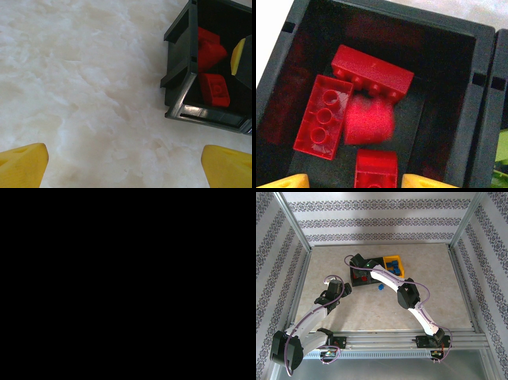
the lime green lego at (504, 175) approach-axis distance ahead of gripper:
4.4 cm
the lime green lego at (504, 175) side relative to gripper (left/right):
right
